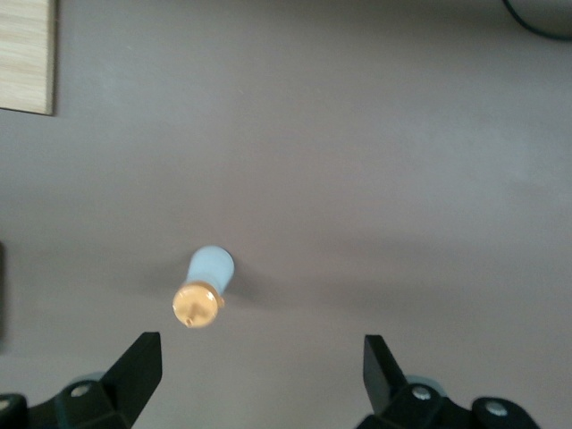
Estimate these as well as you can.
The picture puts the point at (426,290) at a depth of 59.7cm.
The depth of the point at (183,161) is 53.9cm.
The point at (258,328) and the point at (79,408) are 51.5cm apart.
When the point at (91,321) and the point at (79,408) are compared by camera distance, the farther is the point at (91,321).
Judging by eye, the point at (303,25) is 51.4cm from the camera.
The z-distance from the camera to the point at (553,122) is 55.8cm.
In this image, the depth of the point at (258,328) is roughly 59.3cm.
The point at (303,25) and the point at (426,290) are 47.6cm apart.
